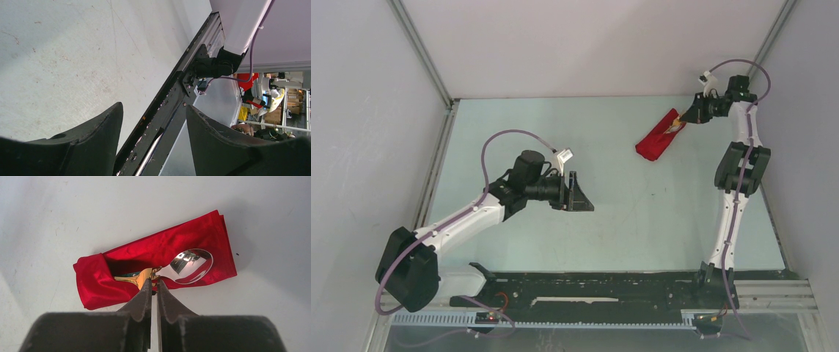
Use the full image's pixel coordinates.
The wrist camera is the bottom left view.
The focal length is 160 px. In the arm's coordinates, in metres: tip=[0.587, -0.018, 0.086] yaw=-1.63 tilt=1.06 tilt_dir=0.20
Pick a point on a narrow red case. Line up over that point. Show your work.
Narrow red case: at (146, 249)
Where the gripper would land: (172, 282)
Offset right in the picture ≈ -0.036 m
Offset up in the picture ≈ 0.043 m
Picture right, in the arm's axes = (cos(yaw), sin(yaw)) = (cos(-1.63), sin(-1.63)) = (-0.059, -0.998)
Picture up, in the arm's axes = (-sin(yaw), cos(yaw)) = (0.998, -0.059)
Move = offset right · picture right + offset up · picture up = -0.036 · (-0.059, -0.998) + 0.043 · (0.998, -0.059) = (0.045, 0.033) m
New position = tip + move = (0.587, -0.018) + (0.045, 0.033) = (0.632, 0.015) m
Distance to move = √(0.045² + 0.033²) = 0.056 m
Lined up before moving (within 0.02 m)? 0.056 ≥ 0.02, so no
